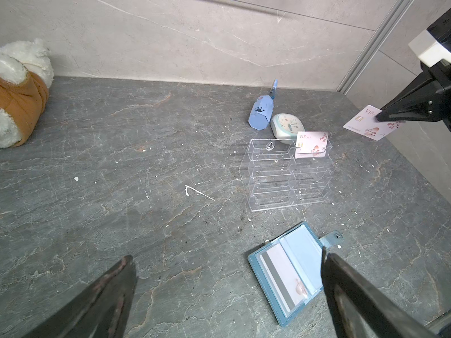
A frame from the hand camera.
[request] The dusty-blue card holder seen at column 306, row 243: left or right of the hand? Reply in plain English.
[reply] To grasp the dusty-blue card holder seen at column 306, row 243, the jaws have to slide right.
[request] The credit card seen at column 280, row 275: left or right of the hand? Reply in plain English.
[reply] To grasp the credit card seen at column 280, row 275, the jaws have to slide right.
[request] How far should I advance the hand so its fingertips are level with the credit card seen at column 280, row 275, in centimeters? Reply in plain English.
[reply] Looking down the gripper's axis, the fingertips are behind the credit card seen at column 280, row 275 by 14.6 centimeters.
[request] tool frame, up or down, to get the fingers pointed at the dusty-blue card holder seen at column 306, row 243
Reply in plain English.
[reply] In the end effector's frame, pointing straight at the dusty-blue card holder seen at column 306, row 243 requires the gripper to move down.
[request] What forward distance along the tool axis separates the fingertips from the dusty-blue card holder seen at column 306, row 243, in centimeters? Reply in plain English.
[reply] In the gripper's forward direction, the gap from the tips to the dusty-blue card holder seen at column 306, row 243 measures 20.2 centimeters.
